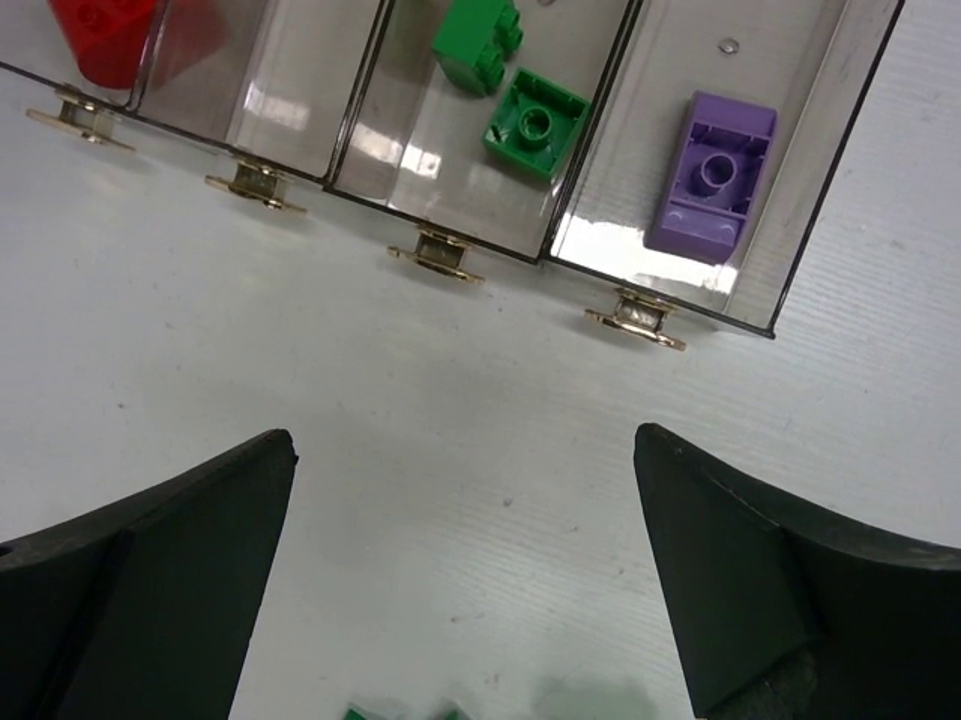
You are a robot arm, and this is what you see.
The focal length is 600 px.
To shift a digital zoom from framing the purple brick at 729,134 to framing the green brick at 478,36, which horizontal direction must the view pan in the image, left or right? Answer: left
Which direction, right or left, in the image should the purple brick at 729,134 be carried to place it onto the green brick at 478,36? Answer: left
